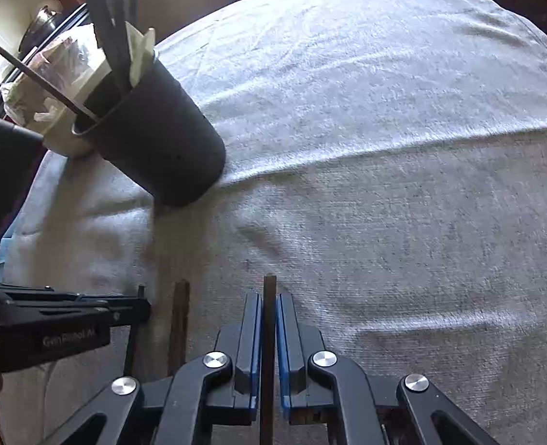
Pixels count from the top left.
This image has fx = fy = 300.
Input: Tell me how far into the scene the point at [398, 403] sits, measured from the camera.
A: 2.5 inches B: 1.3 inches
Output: A
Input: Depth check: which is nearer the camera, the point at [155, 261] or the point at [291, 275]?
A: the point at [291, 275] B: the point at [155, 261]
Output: A
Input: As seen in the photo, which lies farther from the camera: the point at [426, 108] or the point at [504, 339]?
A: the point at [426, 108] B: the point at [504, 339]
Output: A
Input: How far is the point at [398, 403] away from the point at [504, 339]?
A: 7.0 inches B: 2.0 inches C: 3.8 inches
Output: C
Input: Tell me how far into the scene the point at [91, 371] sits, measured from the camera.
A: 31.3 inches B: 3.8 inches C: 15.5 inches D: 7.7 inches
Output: D
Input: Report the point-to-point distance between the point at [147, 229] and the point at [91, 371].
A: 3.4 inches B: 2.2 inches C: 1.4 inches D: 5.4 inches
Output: D
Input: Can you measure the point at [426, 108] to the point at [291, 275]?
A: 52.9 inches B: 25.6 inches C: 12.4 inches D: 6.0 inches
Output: D
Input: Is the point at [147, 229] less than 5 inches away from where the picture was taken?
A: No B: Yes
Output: A
